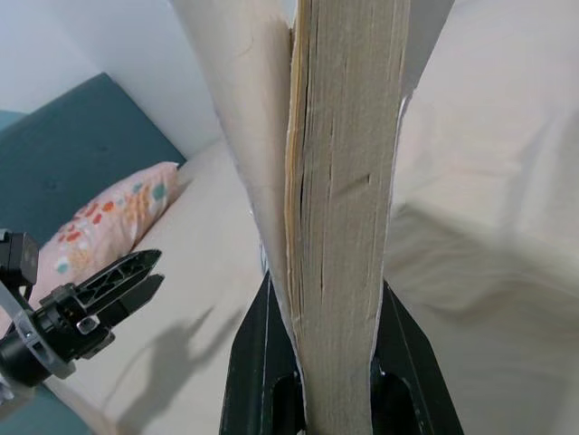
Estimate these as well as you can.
Input: Point to a patterned pillow.
Output: [108, 217]
Input: How far off is the spot at [376, 375] from the spot at [405, 22]? Write numbers in words.
Output: six centimetres
Input: Estimate the real-world distance between the spot at [494, 197] and the spot at [513, 121]. Write numbers in words.
Output: twelve centimetres
